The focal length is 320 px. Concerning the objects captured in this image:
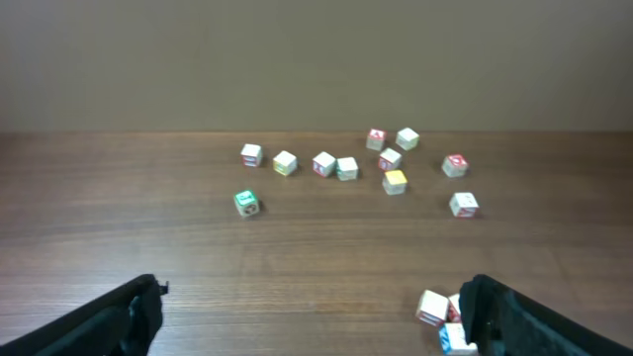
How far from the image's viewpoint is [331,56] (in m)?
0.573

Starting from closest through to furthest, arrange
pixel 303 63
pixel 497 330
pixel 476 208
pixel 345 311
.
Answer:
pixel 497 330 → pixel 345 311 → pixel 476 208 → pixel 303 63

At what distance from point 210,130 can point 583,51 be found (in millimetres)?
728

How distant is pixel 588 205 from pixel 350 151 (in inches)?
17.14

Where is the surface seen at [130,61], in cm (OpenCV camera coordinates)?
(-33.8, -21.1, 57.4)

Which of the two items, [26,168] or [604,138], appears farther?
[604,138]

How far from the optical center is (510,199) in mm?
568

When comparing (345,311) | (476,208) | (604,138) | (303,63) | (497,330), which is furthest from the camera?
(604,138)

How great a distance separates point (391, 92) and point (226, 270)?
1.448 feet

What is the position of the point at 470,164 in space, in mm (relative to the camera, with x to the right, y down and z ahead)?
(301, -28, 629)

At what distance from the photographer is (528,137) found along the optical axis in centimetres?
68.7

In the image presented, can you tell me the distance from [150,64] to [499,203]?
67.2 cm

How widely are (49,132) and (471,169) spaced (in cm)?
87.8

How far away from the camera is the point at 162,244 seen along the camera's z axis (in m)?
0.498

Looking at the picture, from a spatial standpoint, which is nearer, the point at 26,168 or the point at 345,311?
the point at 345,311

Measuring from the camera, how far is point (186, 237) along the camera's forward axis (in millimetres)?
507

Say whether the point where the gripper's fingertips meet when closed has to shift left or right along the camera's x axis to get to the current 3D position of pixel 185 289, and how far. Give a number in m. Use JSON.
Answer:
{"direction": "left", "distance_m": 0.184}

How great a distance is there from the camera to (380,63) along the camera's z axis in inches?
22.99

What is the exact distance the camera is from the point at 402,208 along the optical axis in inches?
21.76

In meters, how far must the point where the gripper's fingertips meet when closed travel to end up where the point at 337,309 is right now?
0.367

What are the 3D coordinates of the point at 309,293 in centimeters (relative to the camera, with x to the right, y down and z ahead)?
(-1.1, 16.0, 44.7)

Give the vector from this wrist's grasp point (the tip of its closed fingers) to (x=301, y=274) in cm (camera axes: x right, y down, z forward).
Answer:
(-2.2, 10.6, 37.2)

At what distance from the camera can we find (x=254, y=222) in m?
0.528

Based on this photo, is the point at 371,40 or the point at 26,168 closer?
the point at 371,40

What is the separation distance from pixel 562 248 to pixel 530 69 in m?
0.328

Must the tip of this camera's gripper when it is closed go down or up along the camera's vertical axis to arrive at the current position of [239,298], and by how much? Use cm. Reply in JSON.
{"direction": "down", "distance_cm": 13.1}

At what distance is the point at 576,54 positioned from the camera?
0.574 m
